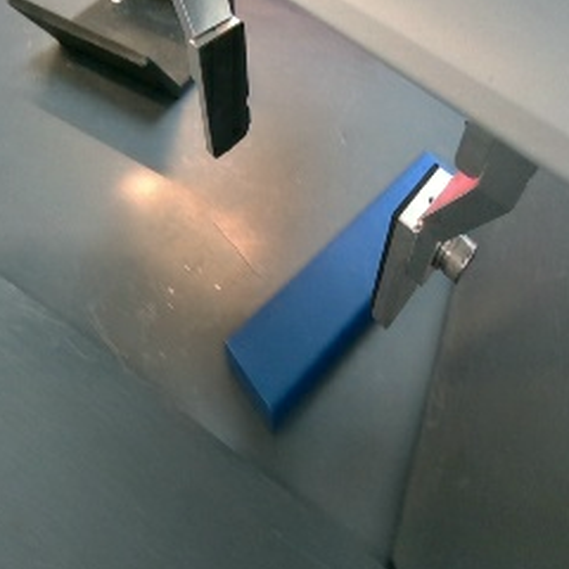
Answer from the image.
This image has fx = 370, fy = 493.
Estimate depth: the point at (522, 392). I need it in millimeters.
135 mm.
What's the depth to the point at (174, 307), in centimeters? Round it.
19 cm.
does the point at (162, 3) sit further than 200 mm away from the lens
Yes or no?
Yes.
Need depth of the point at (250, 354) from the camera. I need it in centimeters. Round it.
16 cm.
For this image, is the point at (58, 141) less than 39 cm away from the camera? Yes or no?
Yes.
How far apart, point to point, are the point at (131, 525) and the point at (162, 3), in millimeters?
317 mm.
